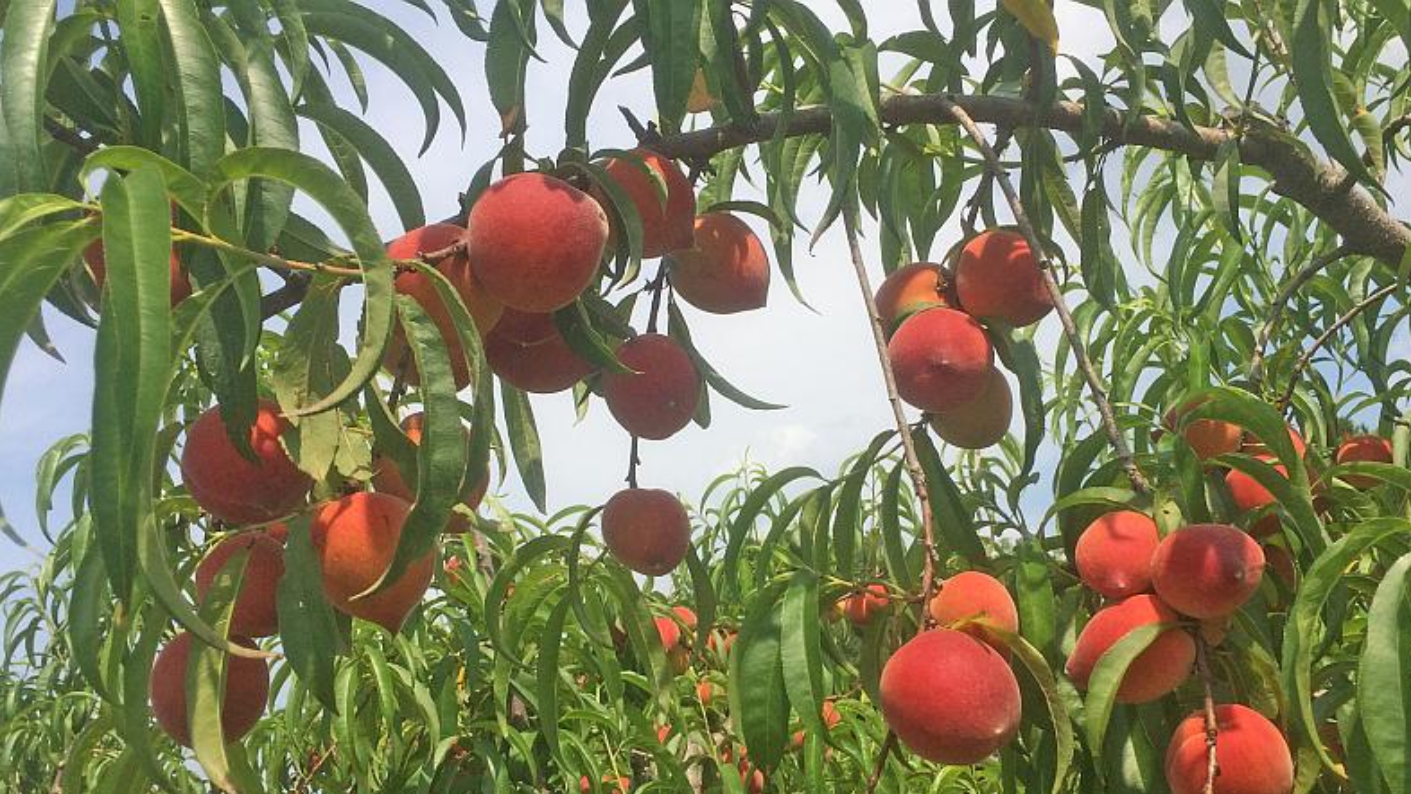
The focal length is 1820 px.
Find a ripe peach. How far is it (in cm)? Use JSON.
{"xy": [435, 300], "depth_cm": 84.2}
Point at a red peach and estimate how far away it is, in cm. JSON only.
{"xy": [535, 241], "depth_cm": 85.1}
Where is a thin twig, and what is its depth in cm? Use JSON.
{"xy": [1058, 299], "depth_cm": 96.8}
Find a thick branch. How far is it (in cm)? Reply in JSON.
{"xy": [1139, 132], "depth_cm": 120.2}
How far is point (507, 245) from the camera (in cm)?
84.7
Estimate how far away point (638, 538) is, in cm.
104.9
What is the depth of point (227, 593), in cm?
83.4
